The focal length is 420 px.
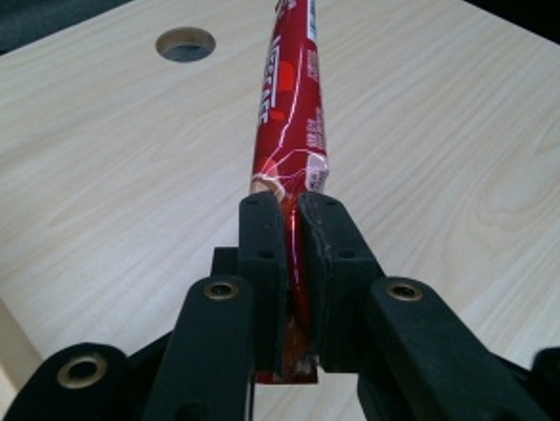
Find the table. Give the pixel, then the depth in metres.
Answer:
(467,169), 0.289 metres

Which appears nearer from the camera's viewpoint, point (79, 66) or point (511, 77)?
point (79, 66)

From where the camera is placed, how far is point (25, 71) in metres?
0.306

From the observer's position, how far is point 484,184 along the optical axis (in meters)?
0.282

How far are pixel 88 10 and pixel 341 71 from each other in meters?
1.530

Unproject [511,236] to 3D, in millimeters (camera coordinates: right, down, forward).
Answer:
(140, 16, 260)

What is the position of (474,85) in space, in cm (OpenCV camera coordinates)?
(15.6, -10.1, 34.2)

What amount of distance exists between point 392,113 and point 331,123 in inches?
1.92

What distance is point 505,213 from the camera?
27.0 cm

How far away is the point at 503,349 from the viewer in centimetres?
22.0

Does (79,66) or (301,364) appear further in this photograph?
(79,66)

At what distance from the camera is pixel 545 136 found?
31.4 cm

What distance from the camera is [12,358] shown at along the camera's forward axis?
0.135 metres

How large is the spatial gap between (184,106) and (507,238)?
23.1 centimetres

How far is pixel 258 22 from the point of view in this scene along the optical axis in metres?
0.367

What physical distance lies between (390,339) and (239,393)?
24mm

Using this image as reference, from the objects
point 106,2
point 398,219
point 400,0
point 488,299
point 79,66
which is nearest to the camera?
point 488,299

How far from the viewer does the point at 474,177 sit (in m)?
0.285
